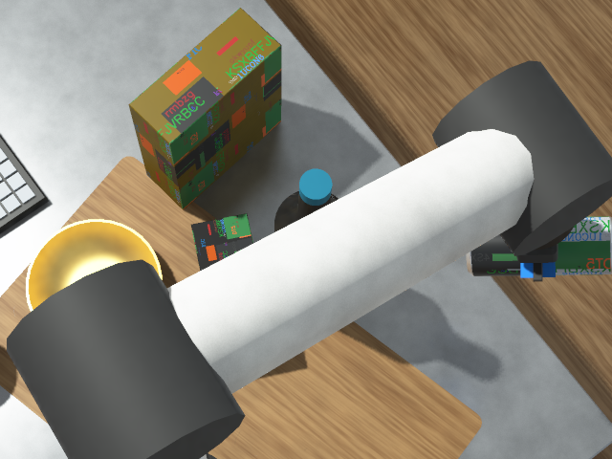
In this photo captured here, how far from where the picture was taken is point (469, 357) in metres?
1.473

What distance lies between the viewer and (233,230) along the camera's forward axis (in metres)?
1.438

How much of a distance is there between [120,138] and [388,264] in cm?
73.7

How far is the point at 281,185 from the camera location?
1.532 meters

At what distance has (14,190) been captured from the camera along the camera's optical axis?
1508mm

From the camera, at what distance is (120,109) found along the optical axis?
1.558 meters

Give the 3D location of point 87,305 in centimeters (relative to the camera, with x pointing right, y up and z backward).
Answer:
(-12.5, -4.3, -76.0)

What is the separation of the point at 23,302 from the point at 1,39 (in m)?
0.327

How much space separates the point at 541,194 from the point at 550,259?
0.622 feet

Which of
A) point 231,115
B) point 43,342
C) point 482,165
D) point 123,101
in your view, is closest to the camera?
point 43,342

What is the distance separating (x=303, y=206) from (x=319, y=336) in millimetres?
396

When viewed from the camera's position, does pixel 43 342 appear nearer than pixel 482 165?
Yes

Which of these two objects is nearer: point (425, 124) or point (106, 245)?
point (106, 245)

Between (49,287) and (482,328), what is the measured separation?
0.484m

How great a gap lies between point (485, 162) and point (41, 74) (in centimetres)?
78.0

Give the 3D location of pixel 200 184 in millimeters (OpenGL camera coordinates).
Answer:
(-119, 51, -1496)

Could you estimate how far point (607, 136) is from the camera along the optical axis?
2.449 m

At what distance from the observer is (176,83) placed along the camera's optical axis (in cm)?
135.1

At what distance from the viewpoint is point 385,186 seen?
906 millimetres

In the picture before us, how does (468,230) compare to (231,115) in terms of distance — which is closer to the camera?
(468,230)

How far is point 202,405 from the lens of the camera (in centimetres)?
75.2

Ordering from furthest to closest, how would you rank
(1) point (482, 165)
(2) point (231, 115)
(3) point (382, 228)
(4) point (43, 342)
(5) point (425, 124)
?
(5) point (425, 124), (2) point (231, 115), (1) point (482, 165), (3) point (382, 228), (4) point (43, 342)

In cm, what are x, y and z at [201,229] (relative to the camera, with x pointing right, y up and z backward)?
(-11.3, -0.1, -143.8)
